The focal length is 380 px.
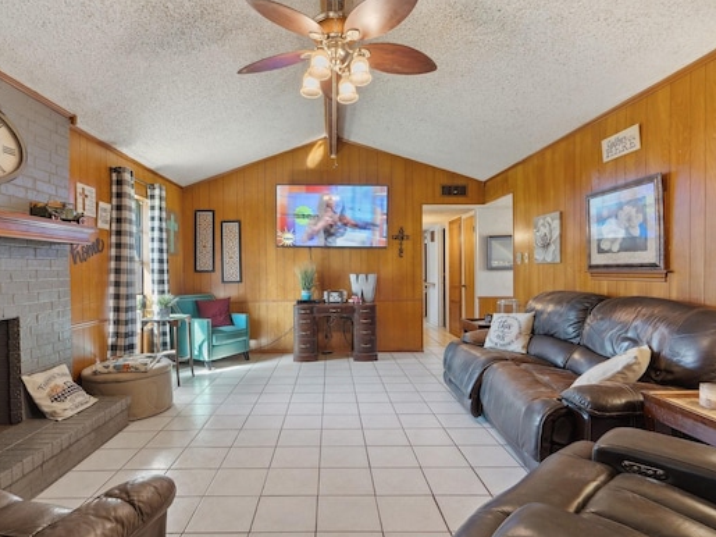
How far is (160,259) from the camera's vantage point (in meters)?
4.39

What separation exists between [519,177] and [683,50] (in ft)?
8.06

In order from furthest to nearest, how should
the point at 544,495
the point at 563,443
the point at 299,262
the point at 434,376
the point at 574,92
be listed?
1. the point at 299,262
2. the point at 434,376
3. the point at 574,92
4. the point at 563,443
5. the point at 544,495

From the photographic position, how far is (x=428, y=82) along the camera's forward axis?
3.40 meters

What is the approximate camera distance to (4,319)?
2247 millimetres

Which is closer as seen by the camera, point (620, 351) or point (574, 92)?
point (620, 351)

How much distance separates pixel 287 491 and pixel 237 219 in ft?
13.7

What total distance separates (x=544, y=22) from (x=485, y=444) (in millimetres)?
2761

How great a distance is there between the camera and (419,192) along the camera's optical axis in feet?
19.1

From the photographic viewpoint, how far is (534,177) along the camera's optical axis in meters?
4.58

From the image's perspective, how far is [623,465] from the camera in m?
1.60

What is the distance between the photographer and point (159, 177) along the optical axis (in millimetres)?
4747

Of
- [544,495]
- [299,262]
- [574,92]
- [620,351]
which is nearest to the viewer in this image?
[544,495]

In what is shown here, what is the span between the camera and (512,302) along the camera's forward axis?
194 inches

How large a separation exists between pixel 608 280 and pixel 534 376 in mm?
1257

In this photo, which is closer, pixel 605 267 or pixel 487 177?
pixel 605 267

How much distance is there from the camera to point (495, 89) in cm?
331

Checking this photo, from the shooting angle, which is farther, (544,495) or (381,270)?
(381,270)

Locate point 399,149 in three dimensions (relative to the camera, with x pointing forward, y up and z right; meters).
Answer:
(5.43, 1.67, 0.56)

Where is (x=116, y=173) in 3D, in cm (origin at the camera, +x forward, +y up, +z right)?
(352, 92, -235)

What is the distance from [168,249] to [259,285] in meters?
1.34

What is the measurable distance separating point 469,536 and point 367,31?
221 cm

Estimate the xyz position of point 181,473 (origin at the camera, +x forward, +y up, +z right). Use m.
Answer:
(2.29, -1.27, -1.10)
